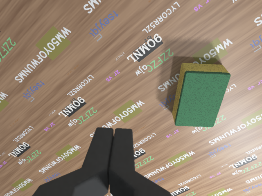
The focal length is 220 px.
| the sponge at <199, 94> depth from viewpoint (cm) | 33 |
| pixel <41, 29> depth from viewpoint (cm) | 31 |
| pixel <96, 91> depth from viewpoint (cm) | 37 |
| pixel <145, 164> depth from viewpoint (cm) | 48 |
| pixel <99, 45> depth from viewpoint (cm) | 33 |
